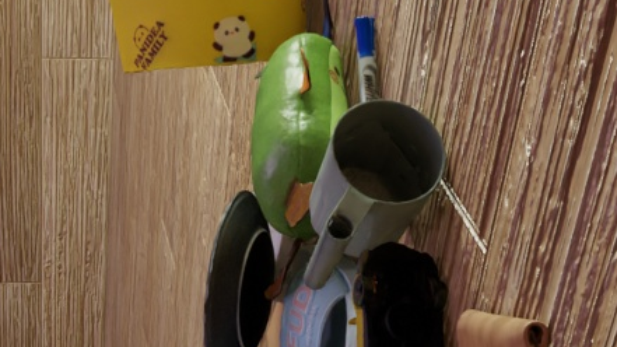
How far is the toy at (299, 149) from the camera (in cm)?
110.8
